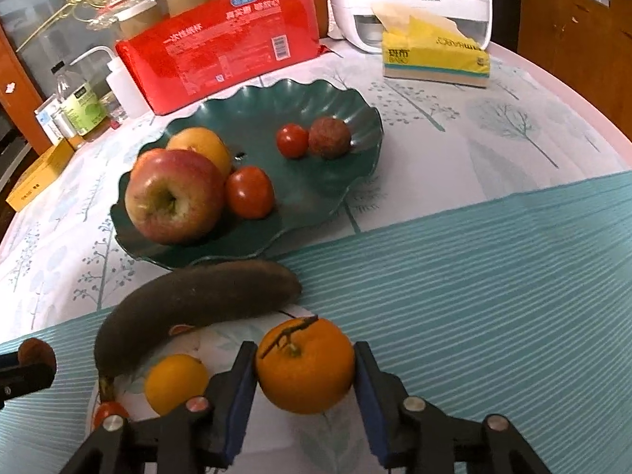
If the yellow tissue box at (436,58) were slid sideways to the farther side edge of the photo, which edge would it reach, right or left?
left
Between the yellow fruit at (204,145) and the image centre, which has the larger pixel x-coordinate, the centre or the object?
the centre
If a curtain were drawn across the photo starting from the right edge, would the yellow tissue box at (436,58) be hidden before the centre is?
yes
